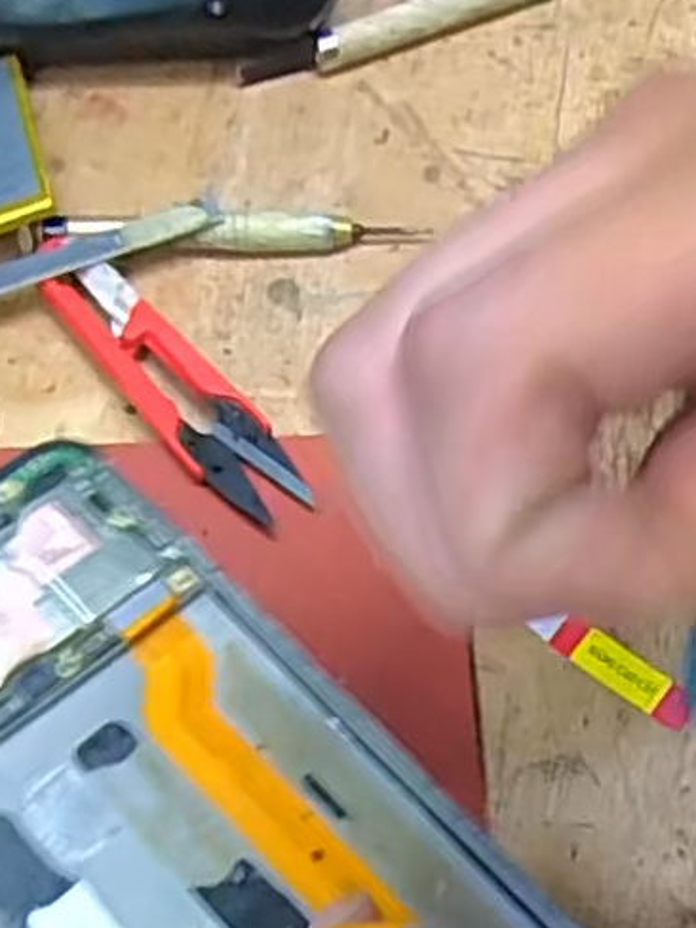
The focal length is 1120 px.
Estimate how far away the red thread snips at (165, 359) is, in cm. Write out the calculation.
Edges: (42, 283), (271, 534)
Real span ≈ 8.7 cm
Span in pixels = √((271 - 42)² + (534 - 283)²) = 340 px
Distance = focal length × real span / span in pixels = 1120 × 8.7 / 340 = 28.7 cm
